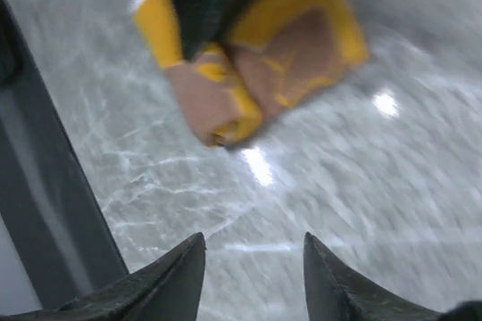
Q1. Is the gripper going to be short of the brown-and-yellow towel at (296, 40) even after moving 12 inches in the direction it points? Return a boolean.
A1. False

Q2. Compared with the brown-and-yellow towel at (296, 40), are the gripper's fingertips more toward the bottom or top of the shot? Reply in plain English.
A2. The gripper's fingertips are closer to the bottom edge than the brown-and-yellow towel at (296, 40).

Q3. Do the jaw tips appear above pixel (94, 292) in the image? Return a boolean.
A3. True.

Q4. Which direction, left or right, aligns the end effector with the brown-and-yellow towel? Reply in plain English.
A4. The side of the gripper that the brown-and-yellow towel is on is the right.

